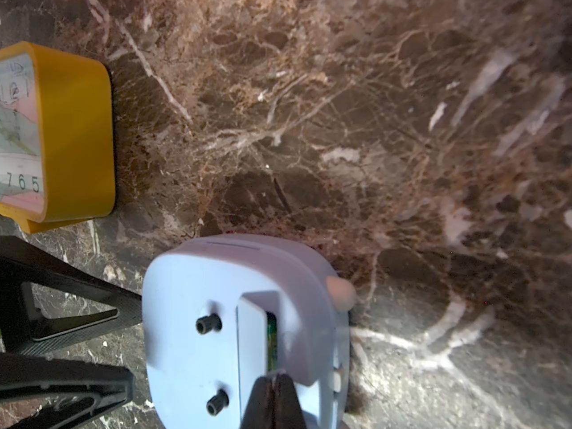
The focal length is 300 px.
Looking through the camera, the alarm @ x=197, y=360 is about 5 in away.
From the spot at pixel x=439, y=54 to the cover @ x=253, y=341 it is 4 in.
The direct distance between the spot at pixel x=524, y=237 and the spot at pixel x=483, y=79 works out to 2 in.
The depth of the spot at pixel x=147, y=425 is 8 in.
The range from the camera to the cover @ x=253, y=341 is 4 in.
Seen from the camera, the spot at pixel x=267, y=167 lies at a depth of 6 in.
